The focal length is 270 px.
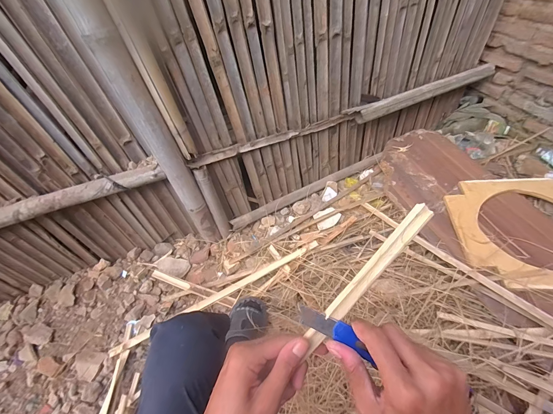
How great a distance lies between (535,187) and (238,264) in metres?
1.171

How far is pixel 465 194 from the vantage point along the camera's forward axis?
1.075 m

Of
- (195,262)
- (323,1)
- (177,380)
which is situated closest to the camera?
(177,380)

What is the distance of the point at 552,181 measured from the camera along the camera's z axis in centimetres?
105.1

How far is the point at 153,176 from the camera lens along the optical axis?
874 mm

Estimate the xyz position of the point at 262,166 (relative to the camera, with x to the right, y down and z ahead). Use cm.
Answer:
(-5.4, -15.8, 107.9)

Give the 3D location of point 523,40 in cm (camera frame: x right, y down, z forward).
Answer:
(103.0, -69.6, 114.4)

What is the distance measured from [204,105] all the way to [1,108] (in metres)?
0.487

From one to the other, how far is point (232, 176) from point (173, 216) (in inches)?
11.21

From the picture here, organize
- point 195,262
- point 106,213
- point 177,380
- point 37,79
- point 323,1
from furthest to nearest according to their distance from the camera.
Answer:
point 195,262 > point 106,213 > point 323,1 > point 37,79 > point 177,380

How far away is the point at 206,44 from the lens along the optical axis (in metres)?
0.739

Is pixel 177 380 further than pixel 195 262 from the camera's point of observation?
No

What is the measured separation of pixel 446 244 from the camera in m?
0.969

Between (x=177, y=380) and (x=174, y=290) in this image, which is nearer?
(x=177, y=380)

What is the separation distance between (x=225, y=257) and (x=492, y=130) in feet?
4.585

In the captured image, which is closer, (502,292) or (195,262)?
(502,292)

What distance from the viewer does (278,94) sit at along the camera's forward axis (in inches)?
36.42

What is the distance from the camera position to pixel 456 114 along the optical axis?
4.414 ft

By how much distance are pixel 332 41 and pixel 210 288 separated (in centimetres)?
94.1

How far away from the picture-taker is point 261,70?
0.853m

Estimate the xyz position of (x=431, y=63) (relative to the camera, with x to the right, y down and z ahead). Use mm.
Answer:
(629, -586, 1117)

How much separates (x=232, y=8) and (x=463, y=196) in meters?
1.034

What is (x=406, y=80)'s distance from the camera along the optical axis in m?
1.121
